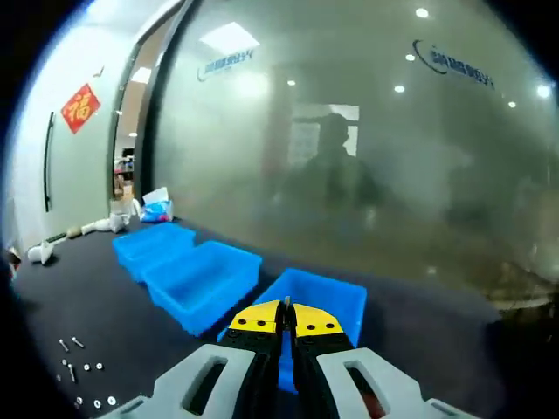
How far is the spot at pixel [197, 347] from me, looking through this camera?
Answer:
around 15.7 cm
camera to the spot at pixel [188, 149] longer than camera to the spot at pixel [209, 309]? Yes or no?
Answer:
yes
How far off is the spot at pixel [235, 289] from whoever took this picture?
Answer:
around 23.6 cm
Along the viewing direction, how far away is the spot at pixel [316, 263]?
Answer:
around 41.1 cm
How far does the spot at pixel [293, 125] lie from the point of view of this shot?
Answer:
around 36.8 cm
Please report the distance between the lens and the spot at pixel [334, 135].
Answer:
around 33.9 cm
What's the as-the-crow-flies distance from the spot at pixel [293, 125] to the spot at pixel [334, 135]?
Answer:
around 9.3 cm
